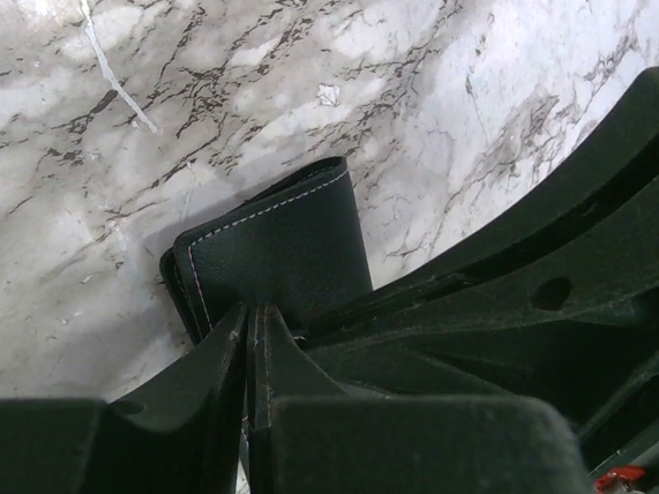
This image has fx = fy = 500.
**Looking at this photo, what's the depth of the spot at pixel column 337, row 207?**
I'd say 17.6 centimeters.

**Estimate depth: the spot at pixel column 509, row 28.**
27.2 centimeters from the camera.

**How much is the distance from the spot at pixel column 139, row 242 to the spot at pixel column 391, row 261?**
Straight line: 12.6 centimeters.

**Tell which is farther away: the spot at pixel column 470, row 343 or the spot at pixel column 391, row 261.**
the spot at pixel column 391, row 261

**Camera-to-spot at pixel column 246, row 136 range?**
It's 16.3 centimeters away.

**Which is the more distant of the spot at pixel column 139, row 242 and the spot at pixel column 15, row 293?**
I think the spot at pixel column 139, row 242.

**From the spot at pixel column 15, row 293, how far is the spot at pixel column 509, row 28?**
Straight line: 26.4 centimeters.

